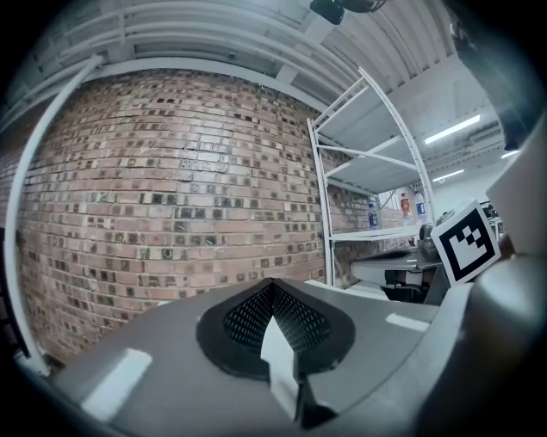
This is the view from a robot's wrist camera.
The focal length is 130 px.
[request] Along the viewing direction, how far away is the surface at column 268, row 210? Report lengths in metres.
[reply] 0.707 m
[request] Give me the depth of the surface at column 351, row 107. Report lengths in metres.
[reply] 0.705 m
[request] Depth estimate for the surface at column 376, row 152, please. Report lengths in metres.
[reply] 0.557 m
[request] what is distance of the surface at column 374, row 202 to the camera
Report lengths in metres.
[reply] 1.444 m
[request] Taking depth into account, what's the distance between the surface at column 353, row 181 and the surface at column 376, row 152? Report lengths in metres.
[reply] 0.481 m
[request] How far back from the lens is the surface at column 353, row 181? Report lengths in metres.
[reply] 1.015 m
[request] Along the viewing direction, how far away is the surface at column 179, row 247? Report lengths in metres.
[reply] 0.487 m
